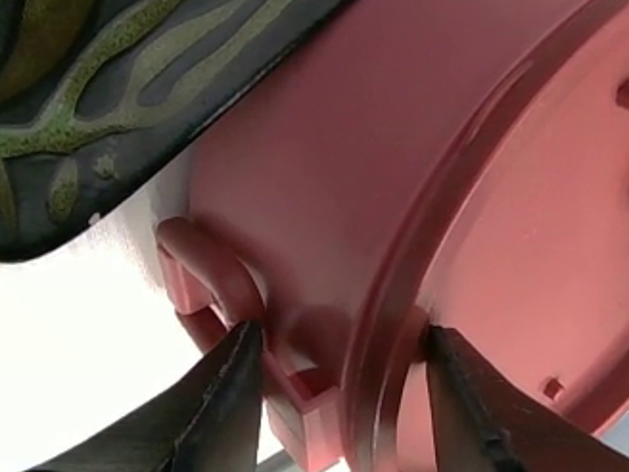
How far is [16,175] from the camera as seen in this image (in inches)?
4.92

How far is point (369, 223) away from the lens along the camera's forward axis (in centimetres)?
12.7

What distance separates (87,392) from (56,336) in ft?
0.07

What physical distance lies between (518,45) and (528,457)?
7.0 centimetres

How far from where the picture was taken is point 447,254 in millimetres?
124

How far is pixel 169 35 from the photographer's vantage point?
0.14 meters

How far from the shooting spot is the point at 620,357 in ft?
0.72

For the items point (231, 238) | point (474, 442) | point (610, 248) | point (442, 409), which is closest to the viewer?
point (474, 442)

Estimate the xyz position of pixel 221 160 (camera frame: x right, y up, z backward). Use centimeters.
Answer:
(-1.9, 1.5, -15.5)

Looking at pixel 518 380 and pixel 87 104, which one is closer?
pixel 87 104

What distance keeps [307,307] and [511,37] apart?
0.06m

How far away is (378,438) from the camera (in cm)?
14.1

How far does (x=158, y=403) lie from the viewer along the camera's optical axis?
104mm

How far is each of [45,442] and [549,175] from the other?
0.450 feet

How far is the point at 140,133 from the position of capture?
135 mm

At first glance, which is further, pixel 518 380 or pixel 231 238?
pixel 518 380

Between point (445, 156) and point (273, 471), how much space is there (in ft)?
0.56

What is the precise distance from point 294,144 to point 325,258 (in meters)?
0.02

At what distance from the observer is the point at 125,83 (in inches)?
5.23

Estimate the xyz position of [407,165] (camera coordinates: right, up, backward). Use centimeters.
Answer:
(1.6, 1.2, -12.4)

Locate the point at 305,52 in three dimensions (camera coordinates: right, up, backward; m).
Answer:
(-0.001, 0.035, -0.145)

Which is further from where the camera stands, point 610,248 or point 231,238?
point 610,248

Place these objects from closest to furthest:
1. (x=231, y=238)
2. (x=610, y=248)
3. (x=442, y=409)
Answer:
1. (x=442, y=409)
2. (x=231, y=238)
3. (x=610, y=248)
